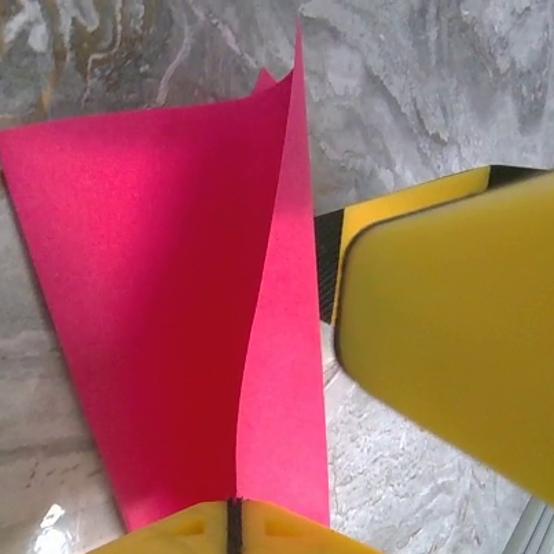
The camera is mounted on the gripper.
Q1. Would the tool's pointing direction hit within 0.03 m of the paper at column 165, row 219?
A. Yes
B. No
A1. B

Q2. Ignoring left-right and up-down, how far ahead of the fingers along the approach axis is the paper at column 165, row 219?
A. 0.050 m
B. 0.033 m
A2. B

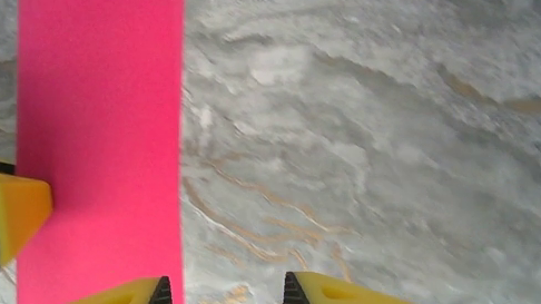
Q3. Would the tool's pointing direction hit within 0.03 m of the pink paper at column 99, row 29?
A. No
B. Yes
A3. A

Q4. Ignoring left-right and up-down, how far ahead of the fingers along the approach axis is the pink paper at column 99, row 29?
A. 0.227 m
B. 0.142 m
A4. B

